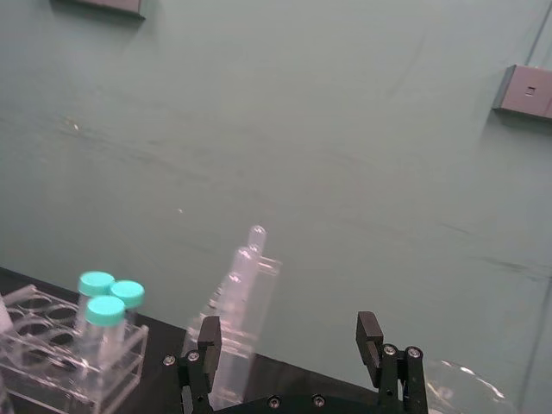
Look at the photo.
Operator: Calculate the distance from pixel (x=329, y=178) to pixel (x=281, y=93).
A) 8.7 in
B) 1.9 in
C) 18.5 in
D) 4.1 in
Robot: A) 8.7 in
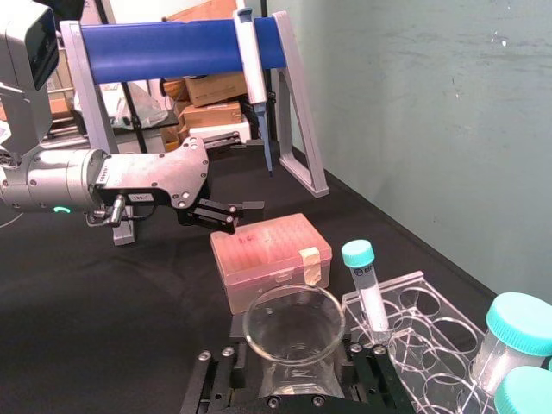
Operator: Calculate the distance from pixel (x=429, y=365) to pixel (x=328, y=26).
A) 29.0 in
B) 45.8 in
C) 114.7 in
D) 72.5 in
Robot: B) 45.8 in
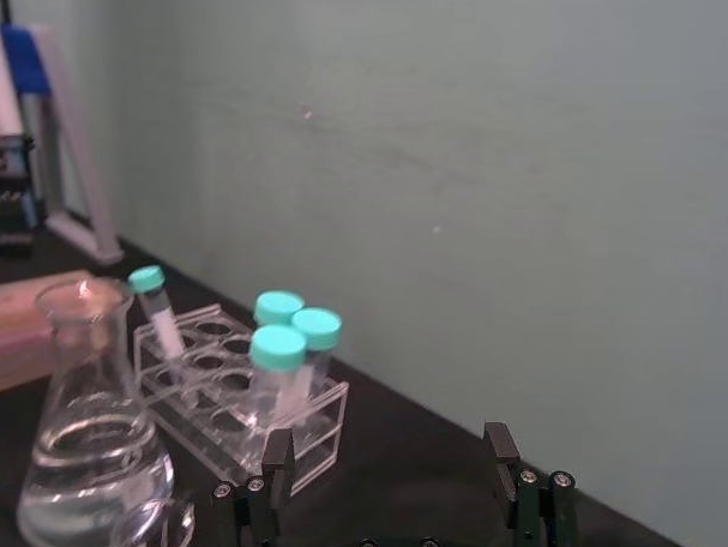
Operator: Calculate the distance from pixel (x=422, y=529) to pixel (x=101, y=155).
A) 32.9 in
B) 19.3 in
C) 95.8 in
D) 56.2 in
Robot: D) 56.2 in
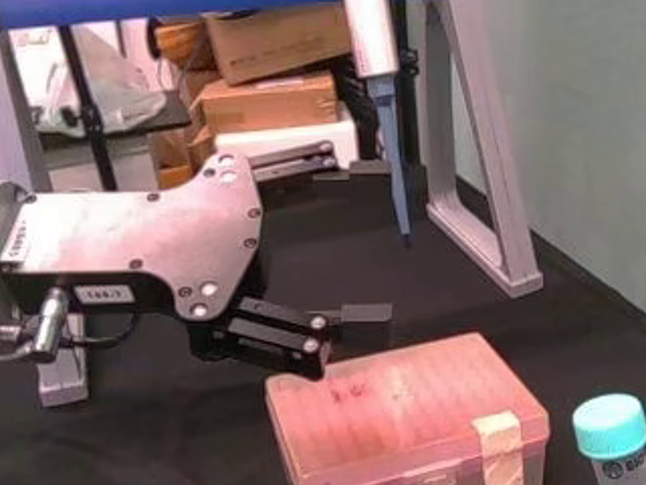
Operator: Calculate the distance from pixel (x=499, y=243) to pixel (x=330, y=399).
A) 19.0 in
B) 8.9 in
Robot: B) 8.9 in
